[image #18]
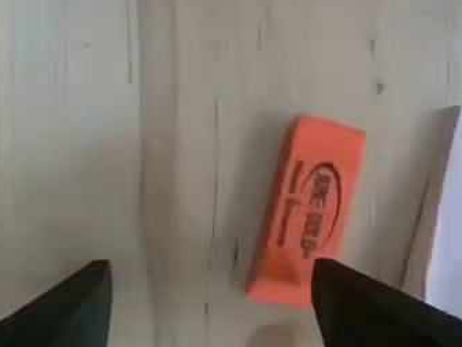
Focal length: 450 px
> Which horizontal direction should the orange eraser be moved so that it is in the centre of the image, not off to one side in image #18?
Left.
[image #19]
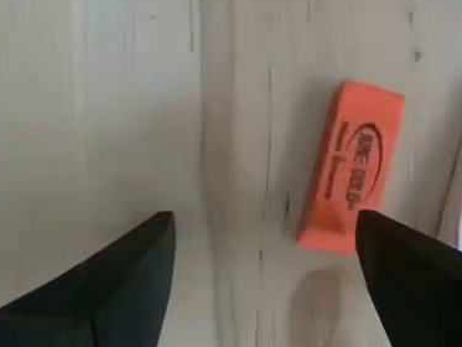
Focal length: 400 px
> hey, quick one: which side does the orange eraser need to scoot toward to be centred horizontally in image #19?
Left.
